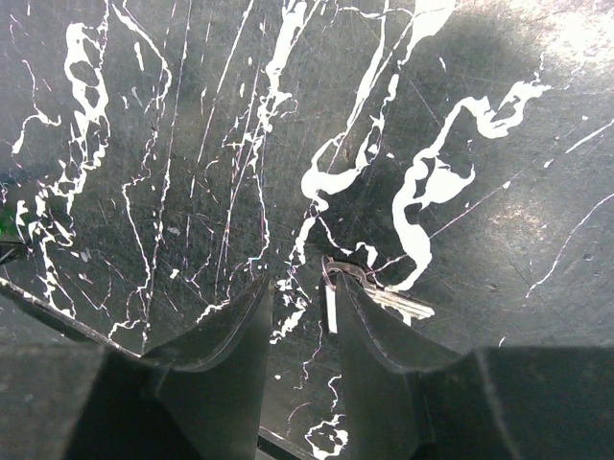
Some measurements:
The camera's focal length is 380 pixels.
- Judge whether the spot at pixel (281, 35) lies more than 6 cm away from the camera. (yes/no)
= Yes.
- the depth at the spot at pixel (434, 139)? (in centimetres) Leave out the unit.
= 14.0
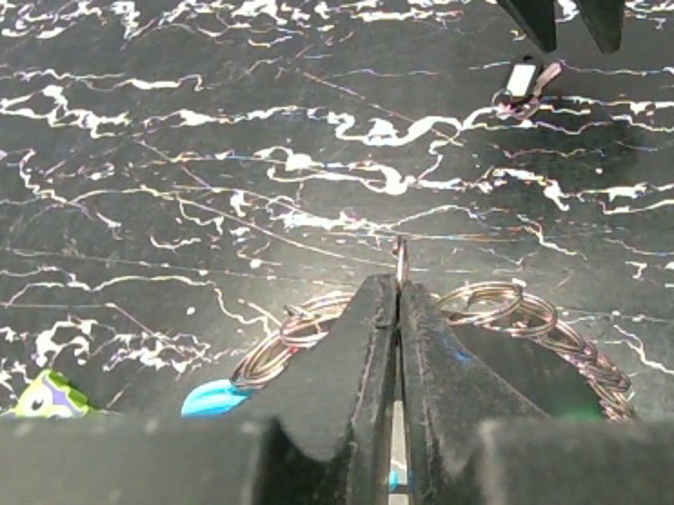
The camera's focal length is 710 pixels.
- Judge whether the spot at pixel (364, 158) lies more than 40 cm away from the camera. (yes/no)
= Yes.
- the depth at the spot at pixel (395, 207)? (in centimetres) Leave out the unit.
= 44.5
